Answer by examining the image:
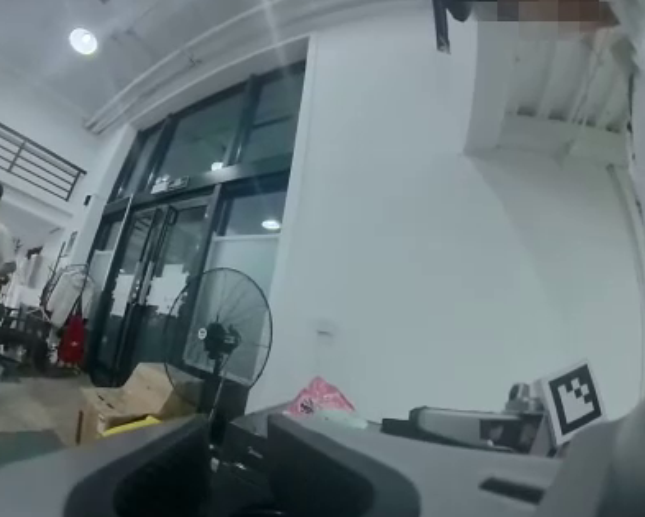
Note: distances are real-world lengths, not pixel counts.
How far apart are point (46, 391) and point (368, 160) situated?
12.266 ft

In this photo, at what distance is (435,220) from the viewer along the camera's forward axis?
153.2 cm

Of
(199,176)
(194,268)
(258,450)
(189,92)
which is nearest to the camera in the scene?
(258,450)

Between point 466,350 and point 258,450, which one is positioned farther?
point 466,350

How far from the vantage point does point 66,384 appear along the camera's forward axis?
5.276 ft

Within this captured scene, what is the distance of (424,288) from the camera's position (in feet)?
4.606

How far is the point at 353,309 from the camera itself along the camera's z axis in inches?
56.53

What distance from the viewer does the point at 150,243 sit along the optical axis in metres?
2.545

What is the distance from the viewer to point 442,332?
129.8cm

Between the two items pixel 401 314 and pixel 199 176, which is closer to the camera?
pixel 401 314

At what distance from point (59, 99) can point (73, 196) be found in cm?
230.4

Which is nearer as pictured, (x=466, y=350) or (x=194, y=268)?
(x=466, y=350)

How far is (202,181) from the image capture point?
2604 millimetres

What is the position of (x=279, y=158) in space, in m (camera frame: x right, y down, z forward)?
(-0.375, -0.981, 2.366)

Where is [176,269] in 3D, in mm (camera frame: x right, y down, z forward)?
(-1543, 89, 2339)

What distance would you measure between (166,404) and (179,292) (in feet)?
4.156

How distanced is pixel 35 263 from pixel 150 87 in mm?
4114

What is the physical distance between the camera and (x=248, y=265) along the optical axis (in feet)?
7.038

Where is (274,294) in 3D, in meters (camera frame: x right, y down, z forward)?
(-0.299, 0.230, 1.566)

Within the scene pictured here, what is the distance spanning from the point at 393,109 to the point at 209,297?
222.8 centimetres

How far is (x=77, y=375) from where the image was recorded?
6.499 ft

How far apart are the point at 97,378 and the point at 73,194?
4.180 meters

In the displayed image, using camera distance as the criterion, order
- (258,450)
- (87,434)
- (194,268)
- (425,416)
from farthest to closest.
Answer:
(194,268) → (87,434) → (258,450) → (425,416)
